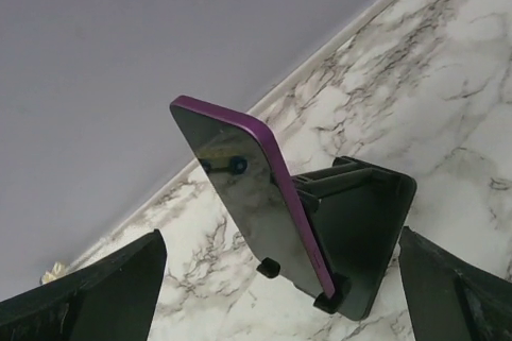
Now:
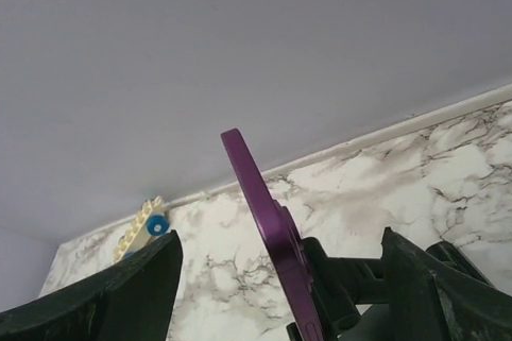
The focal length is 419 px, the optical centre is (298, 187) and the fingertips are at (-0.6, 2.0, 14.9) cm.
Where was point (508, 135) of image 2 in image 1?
[349, 69]
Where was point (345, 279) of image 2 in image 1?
[297, 184]
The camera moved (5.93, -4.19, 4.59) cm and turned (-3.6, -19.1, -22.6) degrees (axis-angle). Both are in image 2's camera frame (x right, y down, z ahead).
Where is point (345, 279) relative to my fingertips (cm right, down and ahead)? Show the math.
Same point in image 1: (297, 184)
Lens distortion: small
Without the rotation = (297, 184) rotated by (3.6, 19.1, 22.6) degrees = (445, 186)
Shift in x = 445 − 345 = 100 px
Pixels from centre = 445 − 298 = 147 px
Depth = (focal length × move right − pixels from centre × move ahead) ÷ shift = (419 × 5.93 − 147 × 4.59) ÷ 100 = (2484.67 − 674.73) ÷ 100 = 1809.94 ÷ 100 = 18.1 cm
Right of the camera = (x − centre x) × depth ÷ focal length = (345 − 298) × 18.1 ÷ 419 = 2.0 cm
Down from the camera = (y − centre y) × depth ÷ focal length = (279 − 187) × 18.1 ÷ 419 = 4.0 cm
Offset = (right, down, depth) − fingertips = (2.0, 4.0, 18.1) − (-0.6, 2.0, 14.9) = (2.6, 2.0, 3.2) cm
Between the fingers? no
